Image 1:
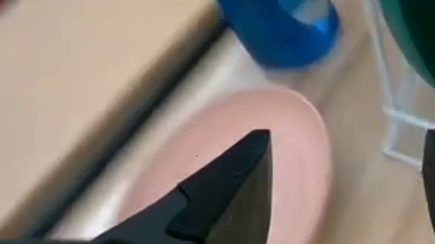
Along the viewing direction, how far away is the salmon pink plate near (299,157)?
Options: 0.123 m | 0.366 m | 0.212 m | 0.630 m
0.366 m
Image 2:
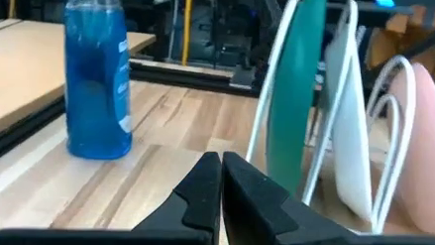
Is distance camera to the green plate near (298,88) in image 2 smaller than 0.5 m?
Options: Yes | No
Yes
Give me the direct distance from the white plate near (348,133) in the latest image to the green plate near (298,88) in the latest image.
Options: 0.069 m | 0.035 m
0.069 m
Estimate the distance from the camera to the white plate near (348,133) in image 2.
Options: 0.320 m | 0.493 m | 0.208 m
0.320 m
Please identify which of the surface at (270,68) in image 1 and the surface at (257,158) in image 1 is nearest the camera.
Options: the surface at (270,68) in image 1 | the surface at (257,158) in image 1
the surface at (257,158) in image 1
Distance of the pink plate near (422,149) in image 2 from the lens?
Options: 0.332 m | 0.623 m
0.332 m
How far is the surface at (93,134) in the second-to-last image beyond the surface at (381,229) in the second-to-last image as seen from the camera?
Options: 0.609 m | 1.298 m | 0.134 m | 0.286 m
0.286 m
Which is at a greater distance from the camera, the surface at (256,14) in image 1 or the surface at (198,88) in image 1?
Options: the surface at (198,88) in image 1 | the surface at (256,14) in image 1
the surface at (198,88) in image 1
